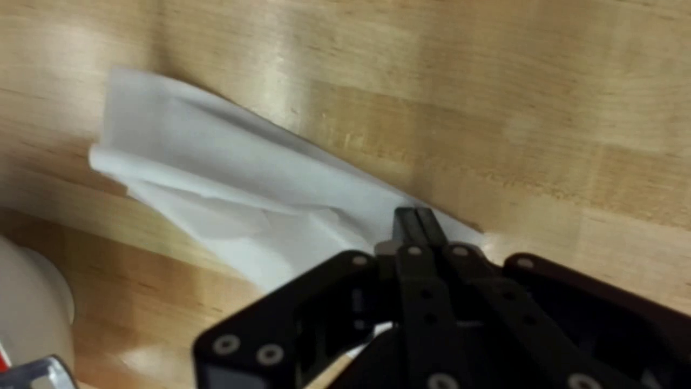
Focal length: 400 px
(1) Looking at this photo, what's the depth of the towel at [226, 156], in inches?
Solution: 7.3 in
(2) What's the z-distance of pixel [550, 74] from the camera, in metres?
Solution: 0.150 m
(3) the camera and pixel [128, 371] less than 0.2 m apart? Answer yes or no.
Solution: no
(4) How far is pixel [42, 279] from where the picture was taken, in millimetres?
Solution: 190 mm
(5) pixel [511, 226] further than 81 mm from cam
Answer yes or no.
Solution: yes
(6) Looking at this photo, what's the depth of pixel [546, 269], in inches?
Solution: 4.6 in
